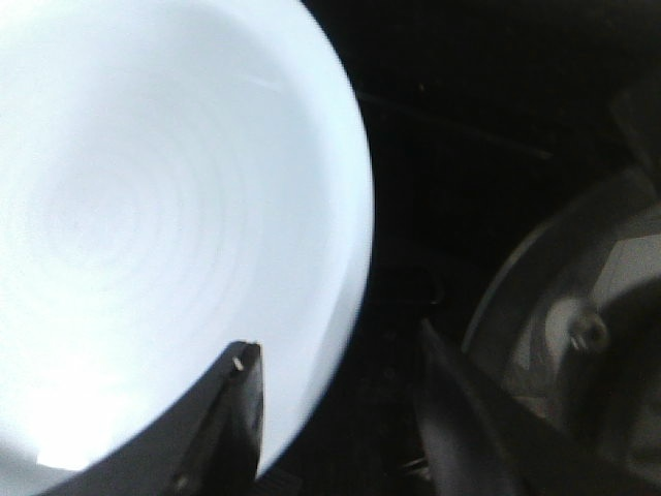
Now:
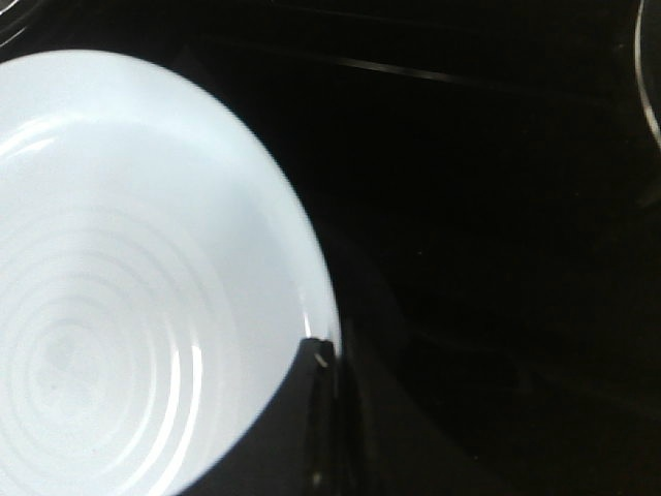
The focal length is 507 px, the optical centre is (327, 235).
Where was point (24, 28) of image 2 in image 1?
out of view
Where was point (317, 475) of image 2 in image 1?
on the gripper
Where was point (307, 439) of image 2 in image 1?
on the gripper
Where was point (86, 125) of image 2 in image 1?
out of view
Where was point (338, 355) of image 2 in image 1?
on the gripper
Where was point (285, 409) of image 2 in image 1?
on the gripper
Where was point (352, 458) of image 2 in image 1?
on the gripper
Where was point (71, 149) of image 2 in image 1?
out of view
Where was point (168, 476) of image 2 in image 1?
out of view
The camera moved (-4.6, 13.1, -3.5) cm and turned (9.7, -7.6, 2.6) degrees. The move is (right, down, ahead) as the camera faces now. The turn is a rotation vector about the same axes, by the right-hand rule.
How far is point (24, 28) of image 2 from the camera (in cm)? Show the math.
Same point in image 1: out of view, so can't triangulate
Estimated depth ≈ 25.7 cm
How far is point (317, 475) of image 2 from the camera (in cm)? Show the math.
Same point in image 1: it moves with the camera, so can't triangulate
Estimated depth ≈ 6.6 cm
